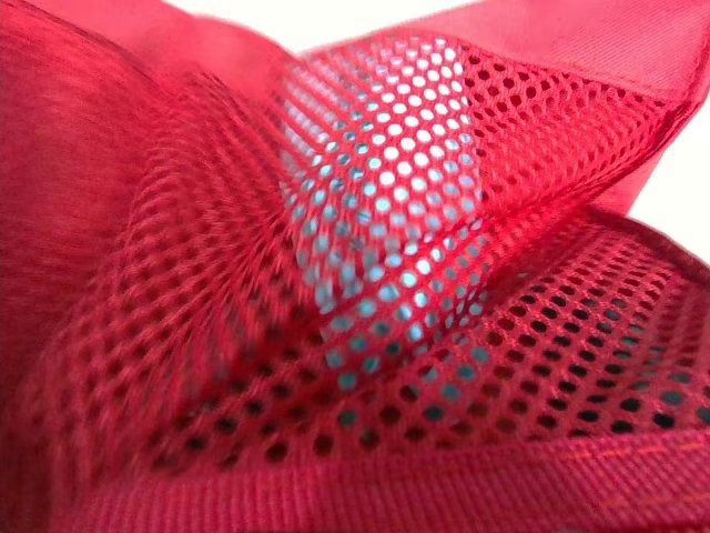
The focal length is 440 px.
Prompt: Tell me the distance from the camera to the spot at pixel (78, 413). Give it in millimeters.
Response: Roughly 74 millimetres

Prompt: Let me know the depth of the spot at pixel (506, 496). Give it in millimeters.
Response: Roughly 59 millimetres

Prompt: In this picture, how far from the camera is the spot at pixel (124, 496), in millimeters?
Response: Roughly 64 millimetres

